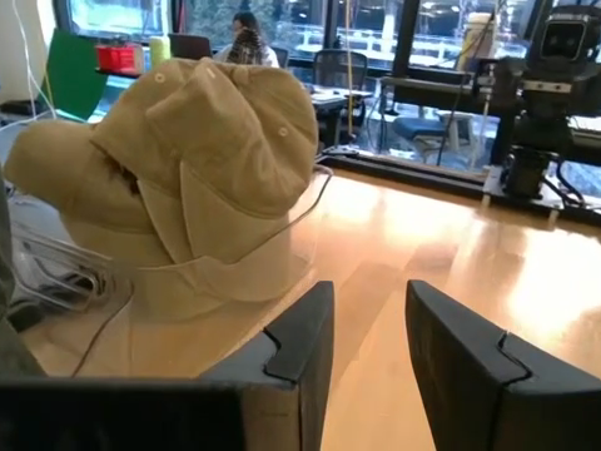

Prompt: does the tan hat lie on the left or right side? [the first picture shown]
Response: left

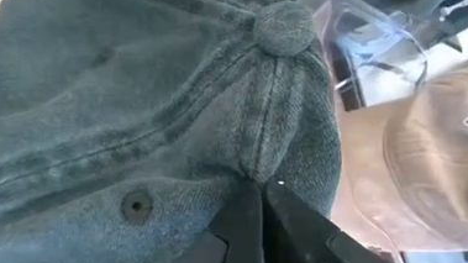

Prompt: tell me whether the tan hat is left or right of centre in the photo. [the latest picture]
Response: right

